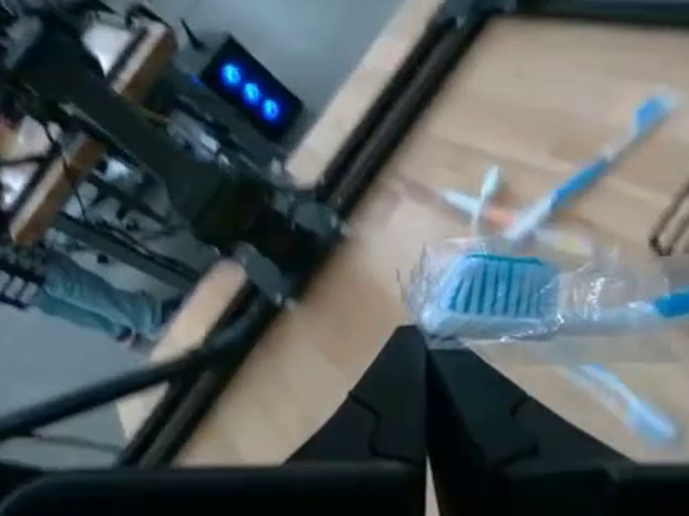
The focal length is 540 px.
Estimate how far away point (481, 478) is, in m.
0.066
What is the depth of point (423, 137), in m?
0.622
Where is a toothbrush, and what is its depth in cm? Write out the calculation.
Location: (656, 107)
Endpoints: (510, 240), (669, 96)
Size in pixels = sqrt((669 - 510)**2 + (240 - 96)**2) = 215 px
Actual size ~ 17.5 cm
Distance from the camera = focal length * actual size / size in pixels = 540 * 17.5 / 215 = 44.0 cm
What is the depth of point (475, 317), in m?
0.114
